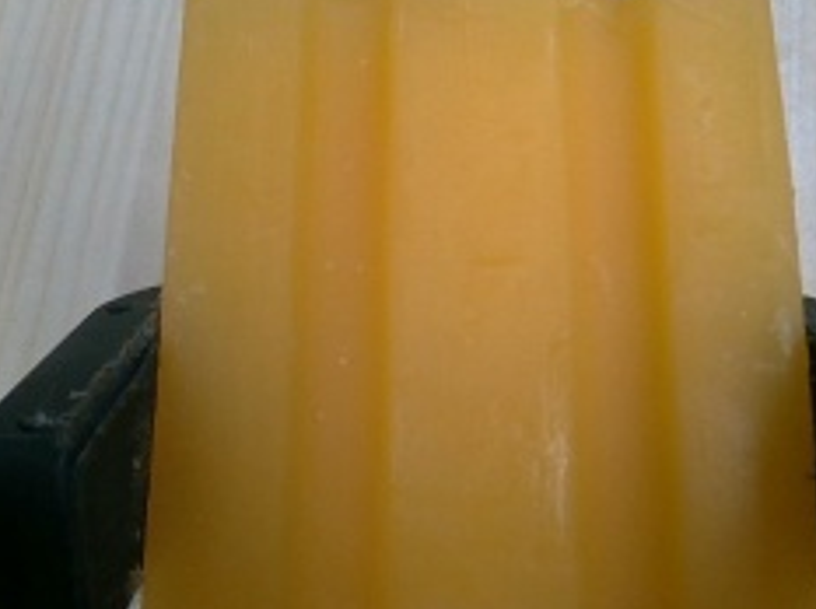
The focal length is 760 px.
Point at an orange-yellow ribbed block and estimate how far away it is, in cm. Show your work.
Pixel: (481, 505)
Endpoints: (162, 337), (800, 337)
Size in the image = 800 - 162 = 638 px
Physical size: about 6.4 cm
Distance from the camera = focal length * physical size / size in the image = 760 * 6.4 / 638 = 7.6 cm
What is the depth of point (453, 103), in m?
0.078
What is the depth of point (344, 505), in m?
0.072
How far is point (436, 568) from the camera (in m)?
0.070
